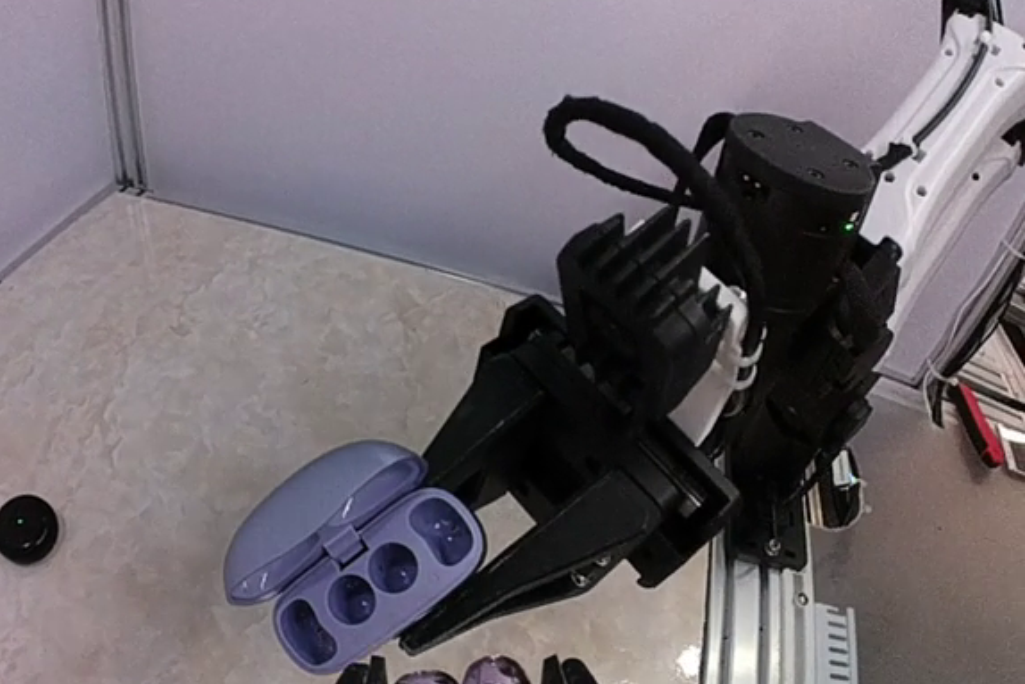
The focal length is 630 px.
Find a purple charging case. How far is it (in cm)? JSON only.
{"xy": [356, 550], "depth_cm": 15.7}
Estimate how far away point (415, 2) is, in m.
0.523
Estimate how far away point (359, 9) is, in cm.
53.9
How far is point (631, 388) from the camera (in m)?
0.151
